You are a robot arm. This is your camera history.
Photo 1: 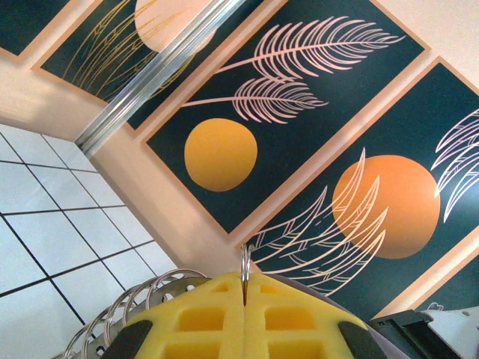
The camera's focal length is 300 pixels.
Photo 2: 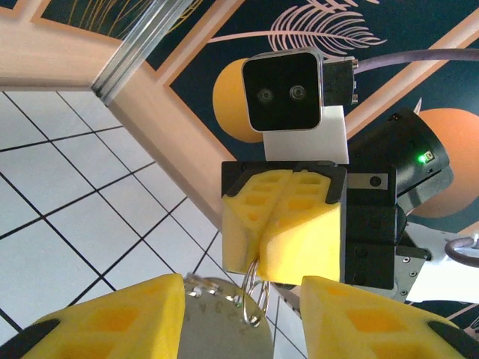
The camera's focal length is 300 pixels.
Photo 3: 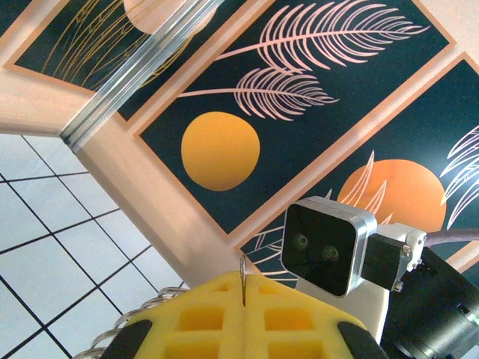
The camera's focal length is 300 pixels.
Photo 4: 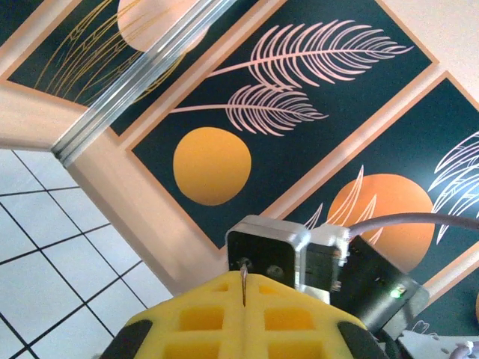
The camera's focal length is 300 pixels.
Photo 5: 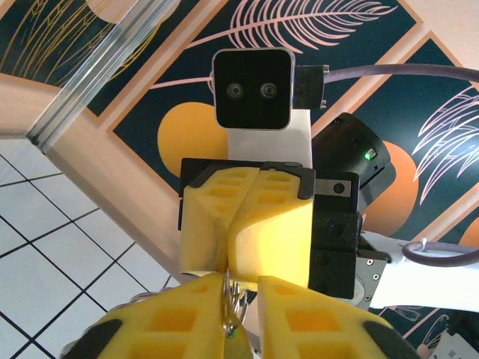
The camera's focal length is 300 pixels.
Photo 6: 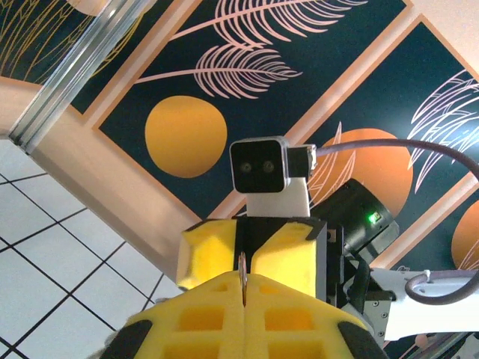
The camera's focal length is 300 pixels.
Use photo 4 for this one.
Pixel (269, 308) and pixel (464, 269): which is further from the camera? pixel (464, 269)
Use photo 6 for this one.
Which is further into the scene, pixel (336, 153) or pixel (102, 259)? pixel (336, 153)
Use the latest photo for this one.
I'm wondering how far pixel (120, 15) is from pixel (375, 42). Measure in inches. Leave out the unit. 20.2
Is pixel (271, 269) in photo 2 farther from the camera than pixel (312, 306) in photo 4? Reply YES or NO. YES
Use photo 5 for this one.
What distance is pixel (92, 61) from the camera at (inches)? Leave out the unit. 23.8
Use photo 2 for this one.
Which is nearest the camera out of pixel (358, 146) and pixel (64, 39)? pixel (358, 146)
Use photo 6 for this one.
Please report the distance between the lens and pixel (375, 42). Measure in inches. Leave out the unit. 23.5
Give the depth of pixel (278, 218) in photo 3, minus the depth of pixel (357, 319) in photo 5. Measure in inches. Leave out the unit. 23.8
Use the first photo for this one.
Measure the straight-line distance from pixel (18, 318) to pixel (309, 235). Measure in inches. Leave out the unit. 21.4
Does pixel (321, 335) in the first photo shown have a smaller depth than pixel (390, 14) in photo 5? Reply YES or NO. YES
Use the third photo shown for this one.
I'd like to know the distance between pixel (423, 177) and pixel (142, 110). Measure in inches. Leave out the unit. 25.0
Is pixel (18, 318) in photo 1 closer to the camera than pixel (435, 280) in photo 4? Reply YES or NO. YES
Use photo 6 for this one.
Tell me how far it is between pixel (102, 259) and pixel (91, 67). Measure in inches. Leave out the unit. 15.4
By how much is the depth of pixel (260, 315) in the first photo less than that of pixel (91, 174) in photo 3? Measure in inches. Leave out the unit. 23.4
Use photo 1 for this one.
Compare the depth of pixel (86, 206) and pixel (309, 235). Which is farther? pixel (309, 235)
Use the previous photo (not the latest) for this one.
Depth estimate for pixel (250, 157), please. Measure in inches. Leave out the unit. 7.3
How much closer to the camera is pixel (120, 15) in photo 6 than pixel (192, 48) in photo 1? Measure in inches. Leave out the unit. 5.8
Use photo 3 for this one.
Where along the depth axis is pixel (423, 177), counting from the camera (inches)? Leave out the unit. 24.5
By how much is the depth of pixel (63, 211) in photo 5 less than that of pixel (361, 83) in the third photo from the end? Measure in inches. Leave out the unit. 4.8
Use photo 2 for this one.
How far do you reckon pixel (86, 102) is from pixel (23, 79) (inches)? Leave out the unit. 4.3
